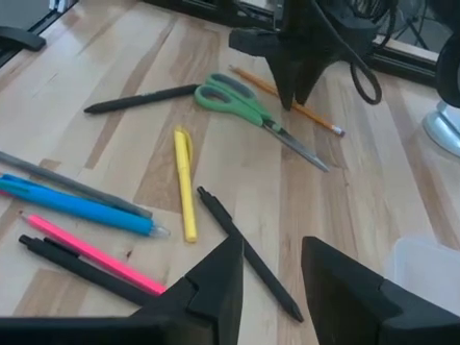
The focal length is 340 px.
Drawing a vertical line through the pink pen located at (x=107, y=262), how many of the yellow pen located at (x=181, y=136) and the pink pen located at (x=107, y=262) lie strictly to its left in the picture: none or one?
None.

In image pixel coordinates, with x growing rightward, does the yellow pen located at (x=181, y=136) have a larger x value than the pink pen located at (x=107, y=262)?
Yes.

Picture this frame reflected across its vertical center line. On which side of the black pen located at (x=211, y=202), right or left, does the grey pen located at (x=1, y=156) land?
Right.

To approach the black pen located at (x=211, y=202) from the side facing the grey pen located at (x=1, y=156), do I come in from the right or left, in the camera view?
Left.

